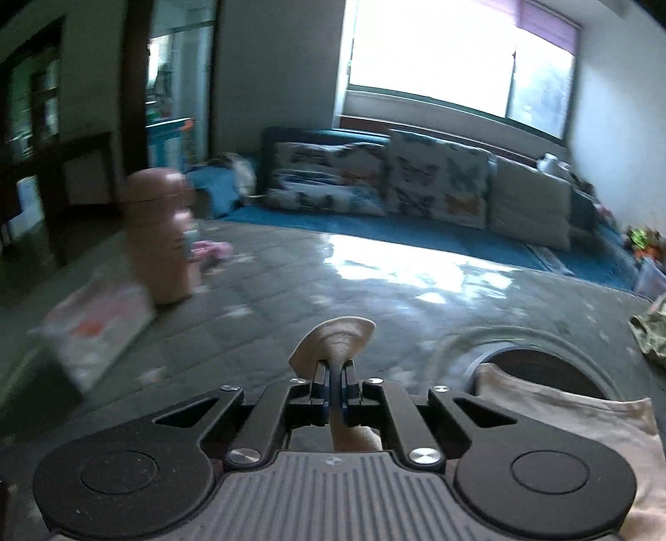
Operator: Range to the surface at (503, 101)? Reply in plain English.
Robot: From where the picture was taken, the surface at (503, 101) is about 2.03 meters away.
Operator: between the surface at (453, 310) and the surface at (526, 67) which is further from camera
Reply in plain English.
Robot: When the surface at (453, 310) and the surface at (526, 67) are compared by camera distance, the farther is the surface at (526, 67).
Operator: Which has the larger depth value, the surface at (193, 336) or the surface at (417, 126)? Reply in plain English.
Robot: Between the surface at (193, 336) and the surface at (417, 126), the object deeper in the scene is the surface at (417, 126).
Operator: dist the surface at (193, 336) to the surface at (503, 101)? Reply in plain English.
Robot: The Euclidean distance from the surface at (193, 336) to the surface at (503, 101) measures 2.93 meters.
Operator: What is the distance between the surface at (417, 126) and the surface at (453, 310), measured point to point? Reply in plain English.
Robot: distance from the surface at (417, 126) to the surface at (453, 310) is roughly 2.25 meters
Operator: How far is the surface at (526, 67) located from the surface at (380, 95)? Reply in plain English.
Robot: The direct distance between the surface at (526, 67) and the surface at (380, 95) works out to 1.44 meters.
